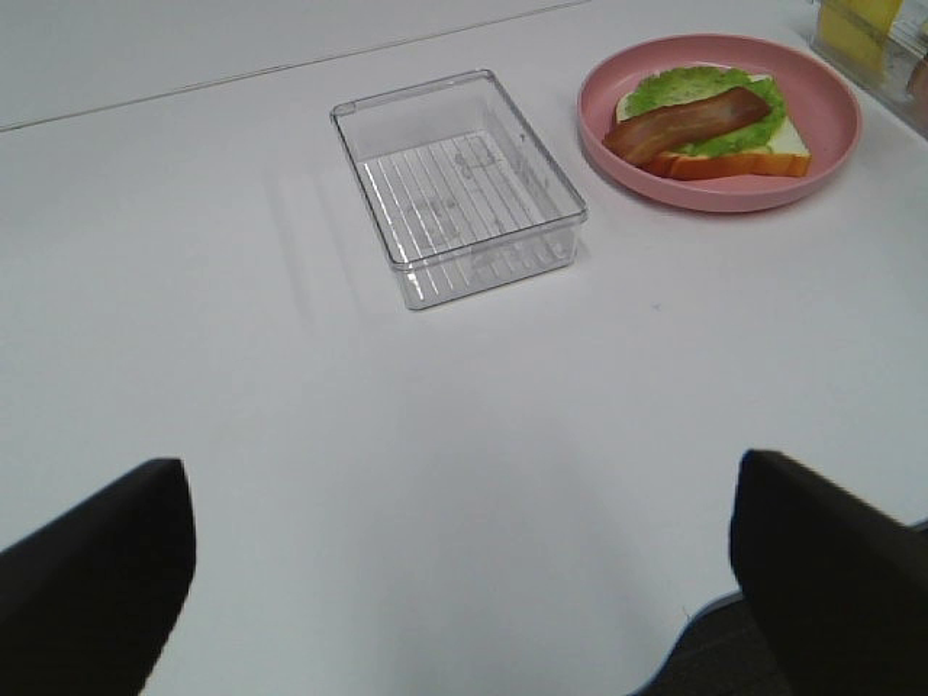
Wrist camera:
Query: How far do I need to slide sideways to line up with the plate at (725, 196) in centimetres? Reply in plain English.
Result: Probably 18.9 cm to the right.
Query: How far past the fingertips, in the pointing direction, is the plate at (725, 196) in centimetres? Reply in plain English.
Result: About 39.1 cm, forward only.
